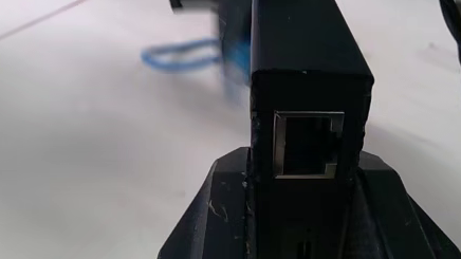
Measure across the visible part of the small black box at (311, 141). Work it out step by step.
Actual size: about 2.0 cm
Edge pixels: (252, 141), (362, 141)
Size in pixels = 362 - 252 = 110 px
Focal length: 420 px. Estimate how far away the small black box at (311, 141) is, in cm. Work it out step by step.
Distance from the camera = focal length * actual size / size in pixels = 420 * 2.0 / 110 = 7.6 cm
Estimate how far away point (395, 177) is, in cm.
7.8
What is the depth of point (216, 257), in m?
0.061
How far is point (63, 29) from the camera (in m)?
0.319
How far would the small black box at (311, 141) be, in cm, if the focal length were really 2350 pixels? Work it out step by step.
Distance from the camera = focal length * actual size / size in pixels = 2350 * 2.0 / 110 = 42.7 cm
